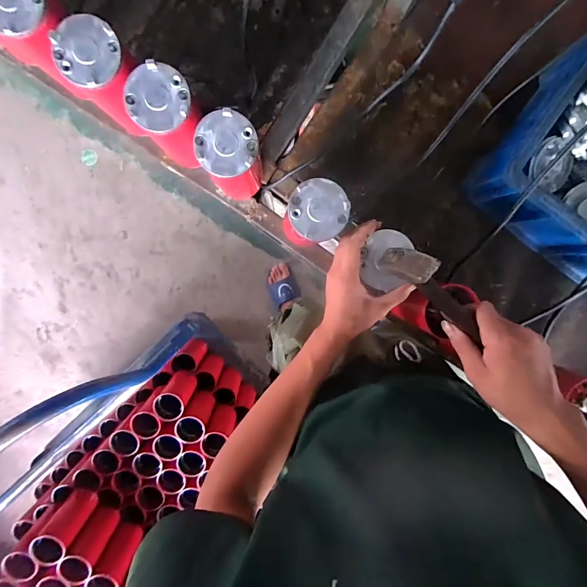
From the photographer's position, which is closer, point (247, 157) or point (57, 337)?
point (247, 157)

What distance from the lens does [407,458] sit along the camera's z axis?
1.081 ft

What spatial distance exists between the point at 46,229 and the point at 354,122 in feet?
4.441

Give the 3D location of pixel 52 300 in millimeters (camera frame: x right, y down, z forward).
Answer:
(-1020, 32, 1413)

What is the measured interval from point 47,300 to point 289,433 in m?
1.441

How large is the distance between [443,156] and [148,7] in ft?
1.747

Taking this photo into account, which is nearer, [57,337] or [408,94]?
[408,94]

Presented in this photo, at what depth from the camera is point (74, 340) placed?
1.420 metres

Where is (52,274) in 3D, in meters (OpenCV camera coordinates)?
(-0.998, -0.079, 1.388)

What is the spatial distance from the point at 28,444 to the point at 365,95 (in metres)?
1.834

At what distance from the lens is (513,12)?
56.1 centimetres

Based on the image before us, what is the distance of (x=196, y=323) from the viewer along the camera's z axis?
45.33 inches

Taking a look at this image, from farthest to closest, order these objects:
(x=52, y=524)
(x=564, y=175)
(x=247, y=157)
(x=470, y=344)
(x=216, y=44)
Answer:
(x=52, y=524) → (x=216, y=44) → (x=564, y=175) → (x=247, y=157) → (x=470, y=344)

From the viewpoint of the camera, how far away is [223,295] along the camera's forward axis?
1433 mm

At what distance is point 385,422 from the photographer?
365 millimetres

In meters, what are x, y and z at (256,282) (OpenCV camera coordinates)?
(-0.158, -0.047, 1.425)

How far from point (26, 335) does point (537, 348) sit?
173.7 cm

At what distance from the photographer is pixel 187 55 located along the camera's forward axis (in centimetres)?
54.0

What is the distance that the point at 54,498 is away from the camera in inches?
36.02

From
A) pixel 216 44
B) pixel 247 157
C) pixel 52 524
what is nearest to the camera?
pixel 247 157

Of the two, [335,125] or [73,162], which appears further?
[73,162]

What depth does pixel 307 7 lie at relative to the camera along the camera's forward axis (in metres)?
0.540

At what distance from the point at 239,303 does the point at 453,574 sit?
1.263 meters
